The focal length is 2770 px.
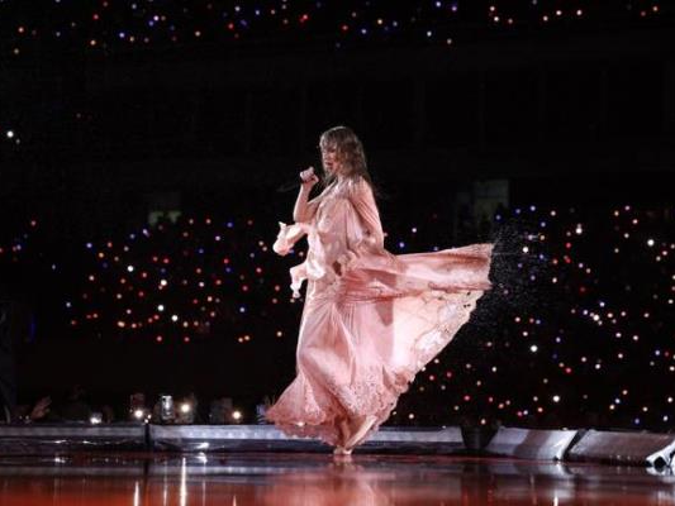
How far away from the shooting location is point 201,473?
593 inches

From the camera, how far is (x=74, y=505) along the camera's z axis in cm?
1095

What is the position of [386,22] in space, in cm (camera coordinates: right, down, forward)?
(65, -304, 3643)

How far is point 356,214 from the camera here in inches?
760

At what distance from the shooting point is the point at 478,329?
28.0 metres

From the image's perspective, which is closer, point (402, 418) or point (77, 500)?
point (77, 500)

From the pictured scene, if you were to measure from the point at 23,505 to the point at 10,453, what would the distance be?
1065 centimetres

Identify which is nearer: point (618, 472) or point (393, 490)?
point (393, 490)

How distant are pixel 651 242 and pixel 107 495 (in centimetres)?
1674

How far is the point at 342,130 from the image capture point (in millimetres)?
19547

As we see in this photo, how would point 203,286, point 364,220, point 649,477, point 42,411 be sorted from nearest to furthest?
point 649,477 < point 364,220 < point 42,411 < point 203,286

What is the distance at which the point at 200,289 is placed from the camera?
3266cm

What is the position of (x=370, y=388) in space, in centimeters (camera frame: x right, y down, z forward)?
(23, 94, 1922)

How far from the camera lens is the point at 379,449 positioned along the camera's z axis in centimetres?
2151

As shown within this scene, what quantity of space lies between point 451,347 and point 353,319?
8883 mm

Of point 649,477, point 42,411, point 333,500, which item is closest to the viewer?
point 333,500

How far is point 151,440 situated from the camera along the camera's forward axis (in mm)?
22023

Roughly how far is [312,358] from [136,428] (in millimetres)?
3463

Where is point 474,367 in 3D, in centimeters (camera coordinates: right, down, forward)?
(139, 117, 2823)

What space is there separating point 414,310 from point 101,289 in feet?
46.8

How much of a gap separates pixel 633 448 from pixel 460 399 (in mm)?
9597

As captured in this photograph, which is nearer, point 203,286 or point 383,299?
point 383,299

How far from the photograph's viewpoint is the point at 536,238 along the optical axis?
2877 cm
